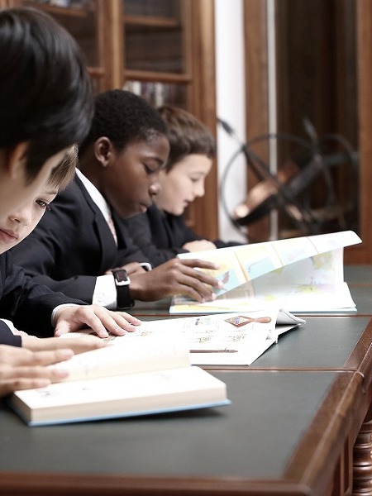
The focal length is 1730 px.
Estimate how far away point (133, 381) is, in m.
2.41
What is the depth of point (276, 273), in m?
3.28
